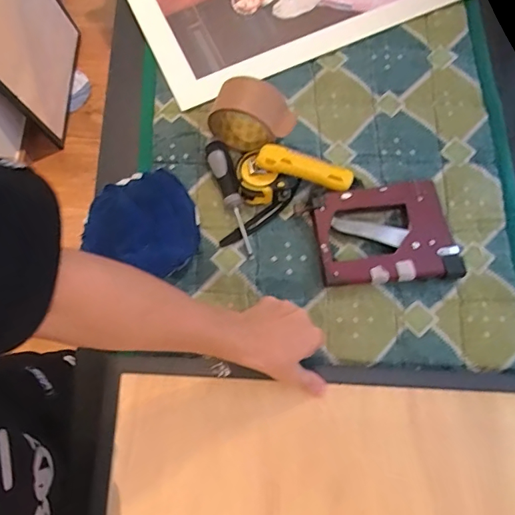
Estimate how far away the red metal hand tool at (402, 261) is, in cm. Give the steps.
Edges: (316, 245), (448, 226)
True span parallel to the image plane ≈ 16.4 cm
Apparent span = √((448 - 316)² + (245 - 226)²) = 133 px
Focal length ≈ 460 px
Depth = focal length · true span / apparent span = 460 · 16.4 / 133 = 56.7 cm
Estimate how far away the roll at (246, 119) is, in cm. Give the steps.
Edges: (207, 121), (296, 121)
True span parallel to the image plane ≈ 11.5 cm
Apparent span = 296 - 207 = 89 px
Depth = focal length · true span / apparent span = 460 · 11.5 / 89 = 59.4 cm
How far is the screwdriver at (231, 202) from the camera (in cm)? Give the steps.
Edges: (211, 141), (253, 255)
True span parallel to the image plane ≈ 15.6 cm
Apparent span = √((253 - 211)² + (255 - 141)²) = 121 px
Depth = focal length · true span / apparent span = 460 · 15.6 / 121 = 59.3 cm
